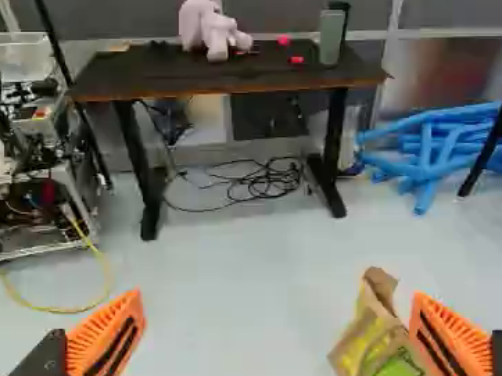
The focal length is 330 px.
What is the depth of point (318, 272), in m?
1.34
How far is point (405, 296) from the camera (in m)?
1.26
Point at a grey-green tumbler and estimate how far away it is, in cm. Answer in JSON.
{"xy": [333, 32], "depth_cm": 119.6}
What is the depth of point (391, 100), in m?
1.89
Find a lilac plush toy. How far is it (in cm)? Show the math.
Location: (212, 28)
Edges: (182, 5), (228, 53)
Apparent span = √((228 − 182)² + (53 − 5)²) = 66 px
True span ≈ 26.3 cm
Depth = focal length × true span / apparent span = 330 × 26.3 / 66 = 131.5 cm
